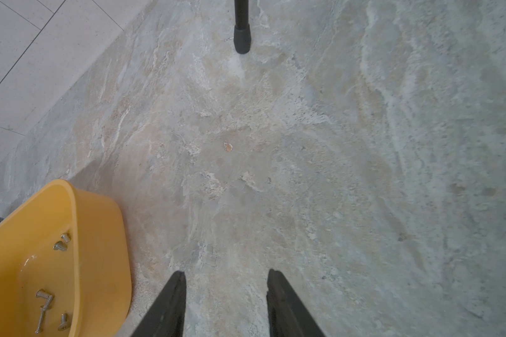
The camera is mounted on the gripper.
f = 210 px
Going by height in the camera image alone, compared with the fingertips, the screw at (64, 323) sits lower.
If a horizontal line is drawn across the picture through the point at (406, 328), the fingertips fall above it.
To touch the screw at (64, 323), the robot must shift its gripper 19.4 centimeters to the left, 18.8 centimeters down and 8.0 centimeters forward.
